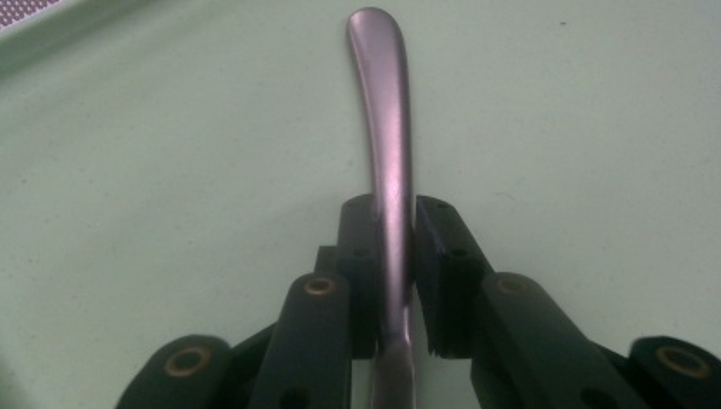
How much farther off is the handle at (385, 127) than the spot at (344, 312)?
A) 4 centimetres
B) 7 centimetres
A
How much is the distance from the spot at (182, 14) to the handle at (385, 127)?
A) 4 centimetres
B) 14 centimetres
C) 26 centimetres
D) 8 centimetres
D
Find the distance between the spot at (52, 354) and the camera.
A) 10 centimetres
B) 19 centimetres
A
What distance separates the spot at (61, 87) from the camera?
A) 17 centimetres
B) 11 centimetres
B
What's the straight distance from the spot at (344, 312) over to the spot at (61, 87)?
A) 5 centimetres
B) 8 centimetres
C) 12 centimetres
C
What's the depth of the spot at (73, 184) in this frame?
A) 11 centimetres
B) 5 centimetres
A
